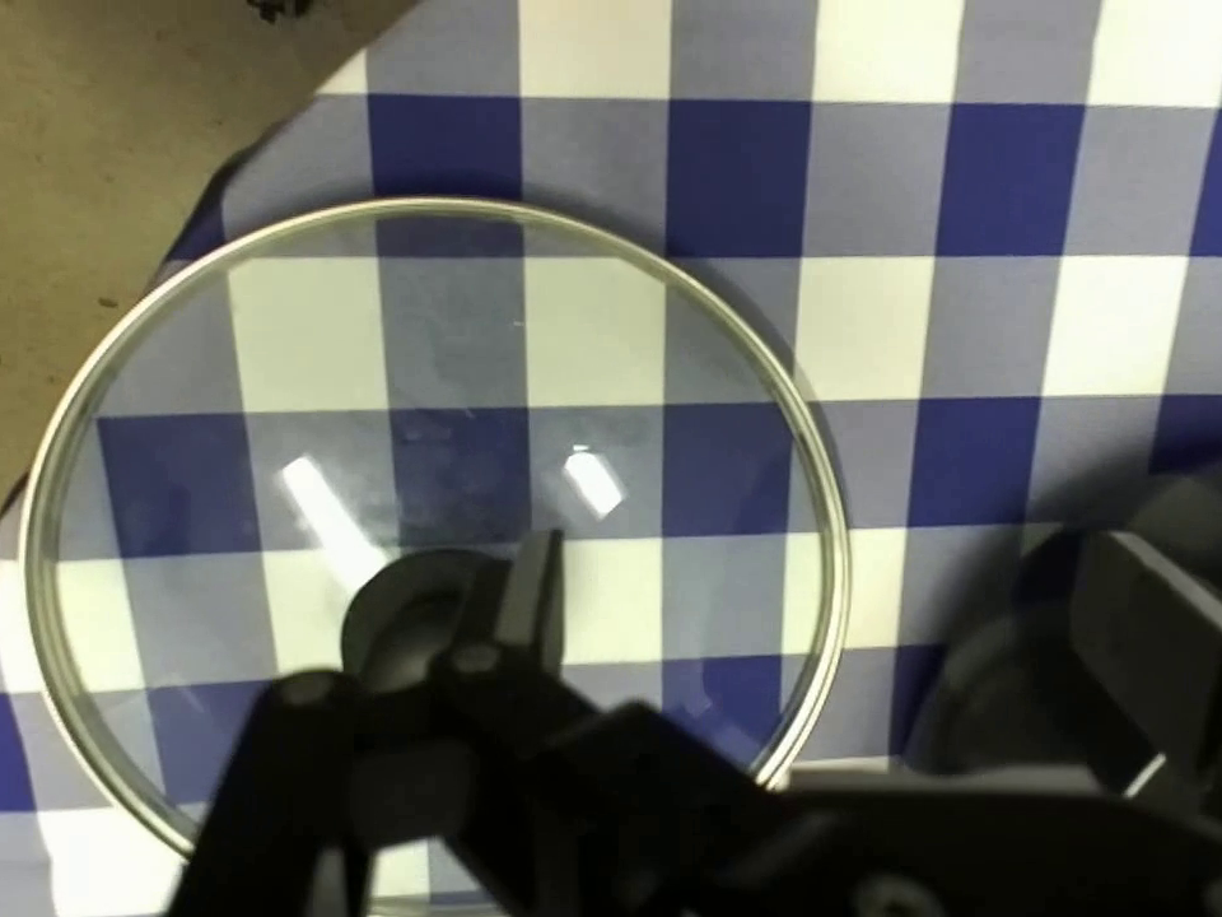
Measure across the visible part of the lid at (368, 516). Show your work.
Real span ~ 23.9 cm
Edges: (25, 558), (827, 460)
Span in pixels = sqrt((827 - 25)**2 + (558 - 460)**2) = 808 px
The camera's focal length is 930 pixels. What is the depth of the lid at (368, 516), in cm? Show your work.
Distance = focal length * real span / span in pixels = 930 * 23.9 / 808 = 27.5 cm
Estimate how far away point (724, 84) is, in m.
0.254
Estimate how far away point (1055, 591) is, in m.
0.274
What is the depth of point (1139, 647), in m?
0.139
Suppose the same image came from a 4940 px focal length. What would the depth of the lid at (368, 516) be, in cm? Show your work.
Distance = focal length * real span / span in pixels = 4940 * 23.9 / 808 = 146.1 cm
